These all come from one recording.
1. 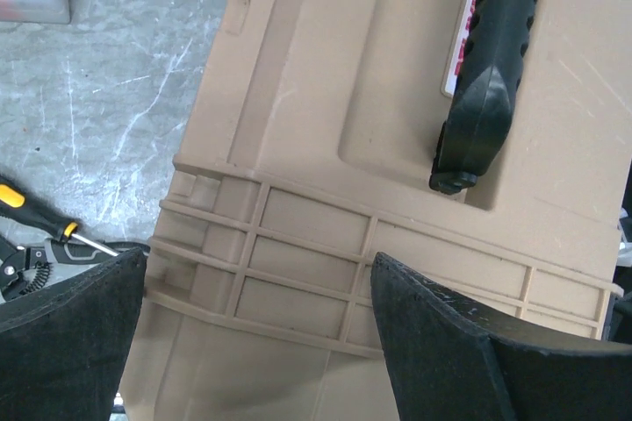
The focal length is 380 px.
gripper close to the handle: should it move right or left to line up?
right
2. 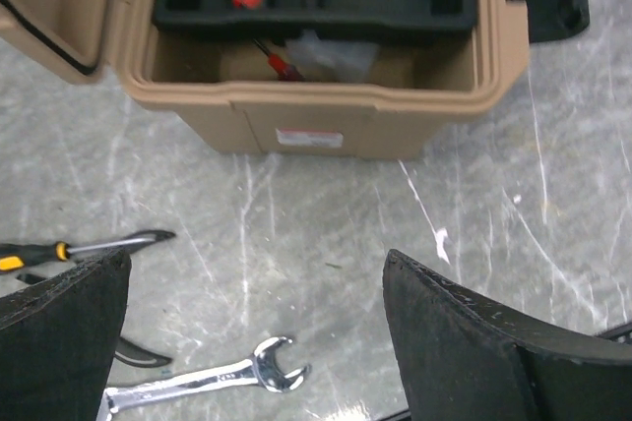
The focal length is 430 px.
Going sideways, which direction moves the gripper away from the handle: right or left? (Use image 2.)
right
